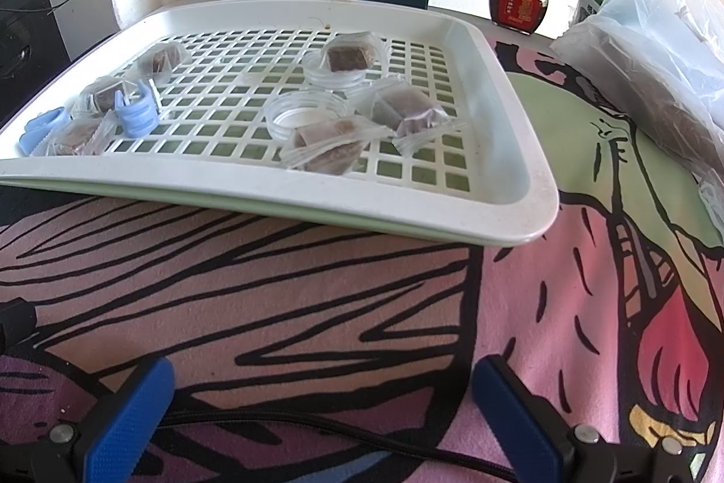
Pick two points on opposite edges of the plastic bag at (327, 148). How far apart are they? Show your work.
Actual size ≈ 3.1 cm
Endpoints: (281, 157), (371, 141)
Size in the image = √((371 − 281)² + (157 − 141)²) = 91 px
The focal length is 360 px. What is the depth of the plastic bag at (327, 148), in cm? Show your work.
Depth = focal length × actual size / size in the image = 360 × 3.1 / 91 = 12.3 cm
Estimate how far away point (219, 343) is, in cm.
11.7
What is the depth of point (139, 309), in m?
0.123
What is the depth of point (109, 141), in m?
0.164
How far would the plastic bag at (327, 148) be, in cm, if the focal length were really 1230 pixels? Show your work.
Depth = focal length × actual size / size in the image = 1230 × 3.1 / 91 = 41.9 cm
